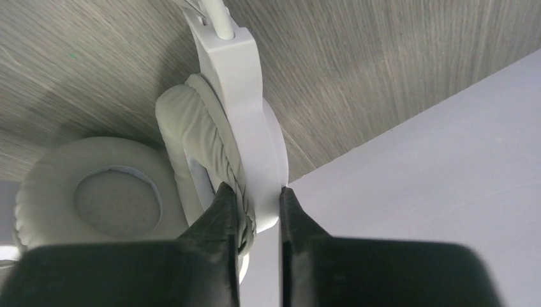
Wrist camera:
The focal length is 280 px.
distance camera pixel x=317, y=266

47 mm

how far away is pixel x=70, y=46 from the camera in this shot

144 mm

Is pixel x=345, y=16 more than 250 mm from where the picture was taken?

no

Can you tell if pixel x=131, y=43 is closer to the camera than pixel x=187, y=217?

yes

